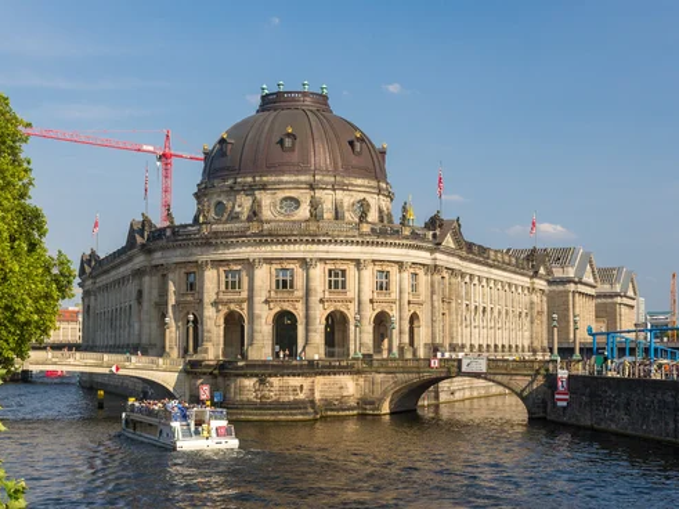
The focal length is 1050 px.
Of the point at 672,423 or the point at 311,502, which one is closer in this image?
the point at 311,502

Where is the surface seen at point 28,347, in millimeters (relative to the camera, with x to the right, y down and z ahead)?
(-13128, 3939, 43817)

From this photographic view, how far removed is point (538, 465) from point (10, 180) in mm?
33263

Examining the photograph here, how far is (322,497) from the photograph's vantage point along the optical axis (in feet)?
164

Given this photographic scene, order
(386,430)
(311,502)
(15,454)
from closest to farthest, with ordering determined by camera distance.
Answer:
(311,502) < (15,454) < (386,430)

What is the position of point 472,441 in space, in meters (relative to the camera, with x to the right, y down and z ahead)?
(8.97, 12.67, 70.93)

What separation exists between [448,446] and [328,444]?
7847 mm

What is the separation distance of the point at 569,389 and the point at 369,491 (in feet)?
108

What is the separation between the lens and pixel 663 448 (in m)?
64.0

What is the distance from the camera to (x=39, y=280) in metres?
45.4

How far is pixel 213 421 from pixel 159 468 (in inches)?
322

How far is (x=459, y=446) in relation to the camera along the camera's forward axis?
68.5m

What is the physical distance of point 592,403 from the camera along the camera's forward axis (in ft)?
251

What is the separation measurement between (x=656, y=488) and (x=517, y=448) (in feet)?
51.9

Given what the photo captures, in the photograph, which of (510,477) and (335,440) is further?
(335,440)

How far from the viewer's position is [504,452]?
213 ft

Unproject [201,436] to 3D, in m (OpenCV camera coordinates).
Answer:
(-8.75, 11.50, 65.93)

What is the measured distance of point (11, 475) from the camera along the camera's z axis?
182ft

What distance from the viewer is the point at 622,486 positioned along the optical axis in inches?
2079

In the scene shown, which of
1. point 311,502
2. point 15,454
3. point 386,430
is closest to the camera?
point 311,502

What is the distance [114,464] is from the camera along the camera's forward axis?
2369 inches

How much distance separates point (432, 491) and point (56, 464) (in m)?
22.2

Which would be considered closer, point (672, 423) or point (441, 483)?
point (441, 483)
